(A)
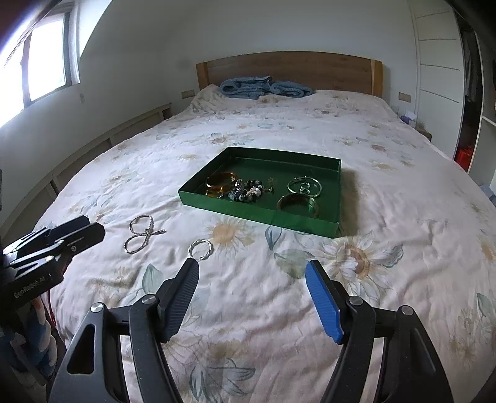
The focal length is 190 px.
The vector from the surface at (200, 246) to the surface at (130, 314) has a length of 23 cm.
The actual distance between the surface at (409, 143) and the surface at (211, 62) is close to 187 cm.
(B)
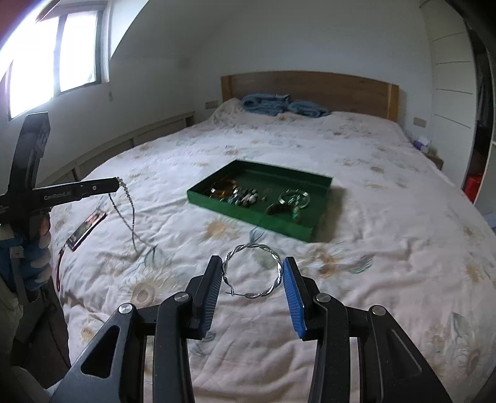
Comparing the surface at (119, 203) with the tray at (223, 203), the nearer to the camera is the tray at (223, 203).
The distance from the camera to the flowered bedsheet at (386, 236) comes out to 31 cm.
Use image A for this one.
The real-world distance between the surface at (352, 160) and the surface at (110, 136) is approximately 173 cm.
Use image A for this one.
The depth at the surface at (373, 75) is 119 cm.
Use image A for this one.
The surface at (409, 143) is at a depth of 58 cm.
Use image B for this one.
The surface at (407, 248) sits 27 cm from the camera.
